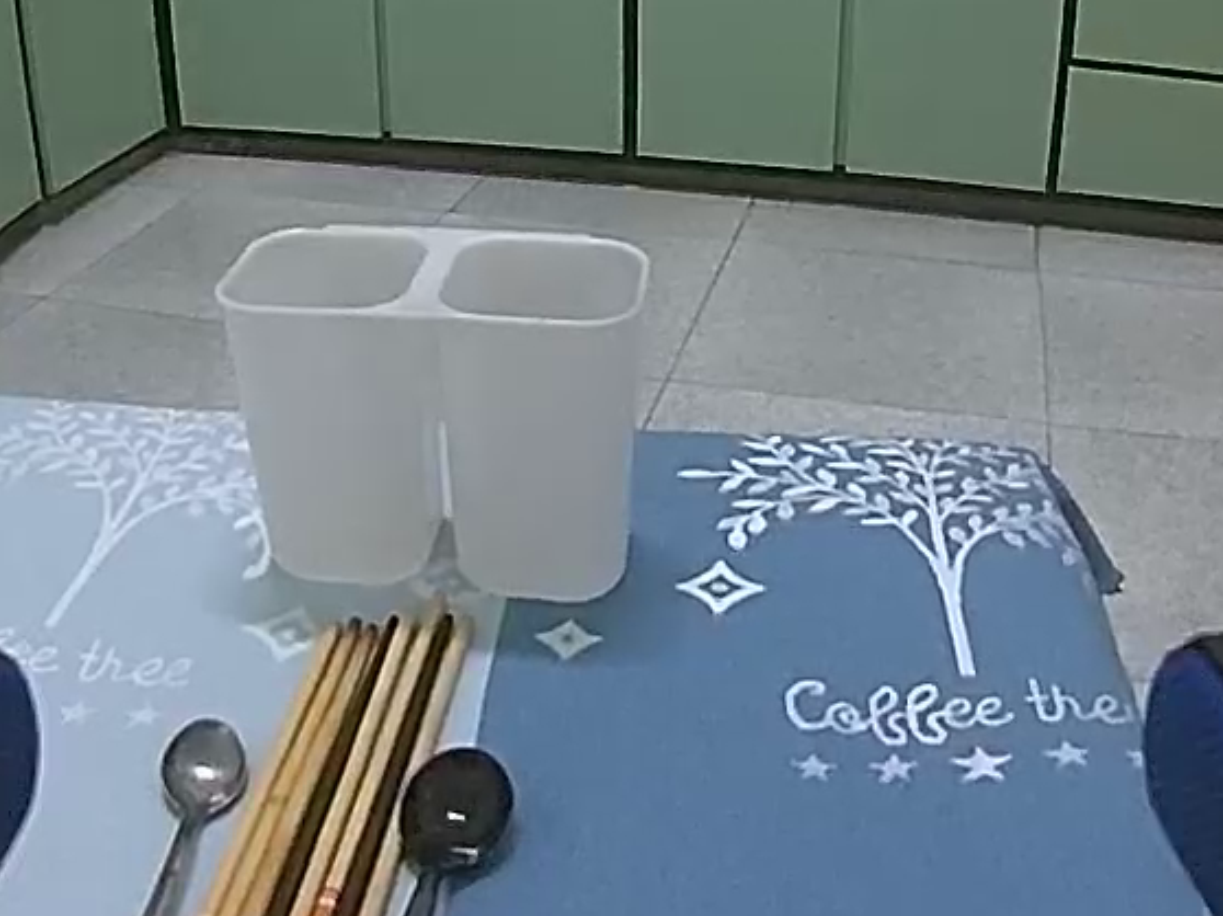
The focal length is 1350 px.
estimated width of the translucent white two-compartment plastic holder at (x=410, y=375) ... 14.3 cm
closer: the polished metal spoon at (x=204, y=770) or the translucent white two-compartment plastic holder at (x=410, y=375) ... the polished metal spoon
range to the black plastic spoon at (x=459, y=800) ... 38.7 cm
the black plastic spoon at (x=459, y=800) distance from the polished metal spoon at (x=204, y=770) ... 8.8 cm
